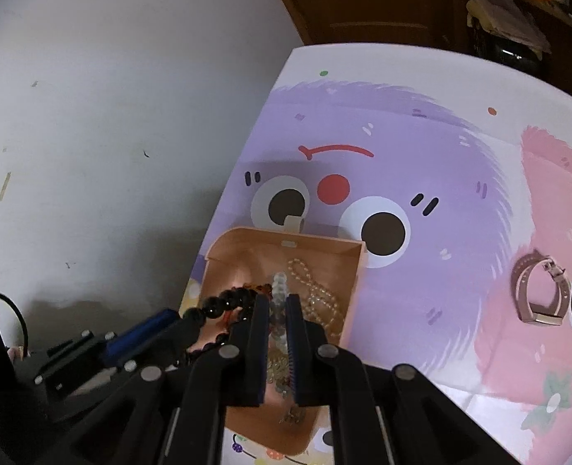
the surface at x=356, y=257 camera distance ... 21 centimeters.
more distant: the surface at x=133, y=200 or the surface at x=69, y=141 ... The surface at x=133, y=200.
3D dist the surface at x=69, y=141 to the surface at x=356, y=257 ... 65 centimeters.
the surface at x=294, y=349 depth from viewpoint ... 8 centimeters.
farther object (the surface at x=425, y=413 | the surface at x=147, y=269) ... The surface at x=147, y=269.
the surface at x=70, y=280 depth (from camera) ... 47 centimeters.
